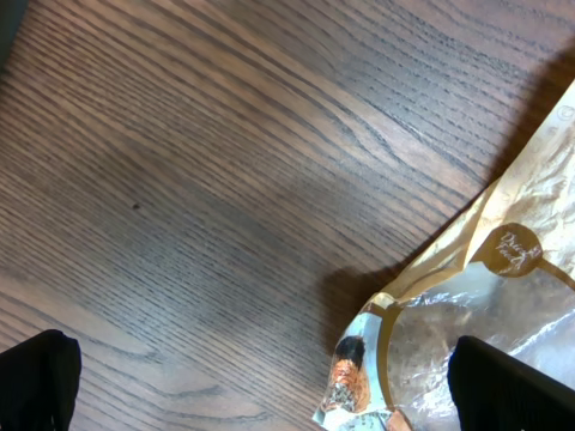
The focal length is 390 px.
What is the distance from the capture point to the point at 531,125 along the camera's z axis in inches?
7.12

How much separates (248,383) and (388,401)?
0.077 metres

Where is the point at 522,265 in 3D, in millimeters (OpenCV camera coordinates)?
(98, 21, 168)

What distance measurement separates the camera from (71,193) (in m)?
0.187

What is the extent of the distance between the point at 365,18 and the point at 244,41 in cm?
5.3

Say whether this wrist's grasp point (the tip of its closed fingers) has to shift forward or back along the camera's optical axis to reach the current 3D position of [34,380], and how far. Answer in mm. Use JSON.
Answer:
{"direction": "back", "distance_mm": 17}

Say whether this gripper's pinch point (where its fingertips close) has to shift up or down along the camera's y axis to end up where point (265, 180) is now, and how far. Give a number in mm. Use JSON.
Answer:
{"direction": "up", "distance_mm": 51}

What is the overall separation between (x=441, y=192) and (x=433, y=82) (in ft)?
0.164

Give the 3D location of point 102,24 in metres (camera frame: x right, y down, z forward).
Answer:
(-0.084, -0.086, 0.169)

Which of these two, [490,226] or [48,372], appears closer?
[48,372]

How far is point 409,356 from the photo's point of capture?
16.7cm

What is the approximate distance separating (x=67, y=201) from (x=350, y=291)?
149 millimetres

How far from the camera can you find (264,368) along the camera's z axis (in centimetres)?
20.9

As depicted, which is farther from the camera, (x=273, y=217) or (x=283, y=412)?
(x=283, y=412)

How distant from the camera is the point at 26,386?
75mm

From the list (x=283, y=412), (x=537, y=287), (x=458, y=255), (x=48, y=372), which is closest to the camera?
(x=48, y=372)

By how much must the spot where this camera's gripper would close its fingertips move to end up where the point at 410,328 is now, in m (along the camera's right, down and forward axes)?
(0.060, 0.014, 0.074)

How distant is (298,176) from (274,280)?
0.054 m

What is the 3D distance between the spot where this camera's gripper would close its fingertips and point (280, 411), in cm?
14.1

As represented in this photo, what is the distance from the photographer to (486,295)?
173 millimetres

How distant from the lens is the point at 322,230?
191 mm

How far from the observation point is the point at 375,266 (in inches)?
7.70

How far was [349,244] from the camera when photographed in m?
0.193

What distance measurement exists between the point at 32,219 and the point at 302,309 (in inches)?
5.74

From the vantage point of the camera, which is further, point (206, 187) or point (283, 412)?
point (283, 412)

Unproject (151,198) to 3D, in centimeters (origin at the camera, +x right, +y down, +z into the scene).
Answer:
(-6.7, -0.9, 18.7)

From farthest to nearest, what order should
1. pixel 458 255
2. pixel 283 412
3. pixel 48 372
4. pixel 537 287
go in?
pixel 283 412 > pixel 458 255 > pixel 537 287 > pixel 48 372
